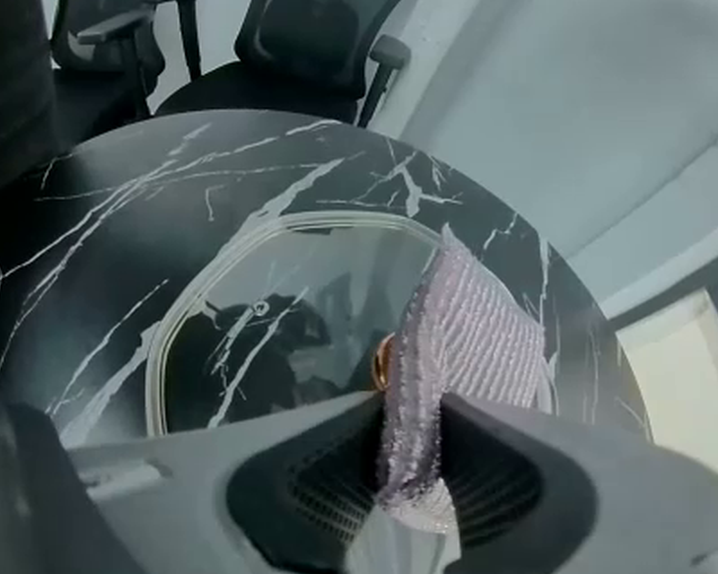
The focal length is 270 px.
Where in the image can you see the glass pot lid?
(257, 316)

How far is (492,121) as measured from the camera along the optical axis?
0.563 meters

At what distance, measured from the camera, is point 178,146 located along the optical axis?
0.230 metres

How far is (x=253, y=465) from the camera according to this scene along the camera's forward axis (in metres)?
0.060

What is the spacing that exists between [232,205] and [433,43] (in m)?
0.632

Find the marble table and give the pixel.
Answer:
(76,219)

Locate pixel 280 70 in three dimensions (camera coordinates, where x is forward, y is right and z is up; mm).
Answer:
(775, -305, 728)

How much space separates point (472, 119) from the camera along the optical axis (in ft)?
2.102

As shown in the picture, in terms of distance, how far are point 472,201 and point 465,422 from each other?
319mm

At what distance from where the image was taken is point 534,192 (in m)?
0.454

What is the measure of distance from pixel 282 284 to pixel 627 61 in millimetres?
618

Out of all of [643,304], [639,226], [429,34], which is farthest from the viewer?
[429,34]

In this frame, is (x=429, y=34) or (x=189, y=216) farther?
(x=429, y=34)

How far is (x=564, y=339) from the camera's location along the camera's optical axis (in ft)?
0.845

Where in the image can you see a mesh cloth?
(465, 321)

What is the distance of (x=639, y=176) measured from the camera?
0.808 ft

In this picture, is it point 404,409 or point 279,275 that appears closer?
point 404,409

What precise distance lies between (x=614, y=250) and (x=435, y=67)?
0.602 m

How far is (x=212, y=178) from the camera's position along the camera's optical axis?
22.6 centimetres

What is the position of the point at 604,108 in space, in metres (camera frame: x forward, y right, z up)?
(0.283, 0.410, 0.307)
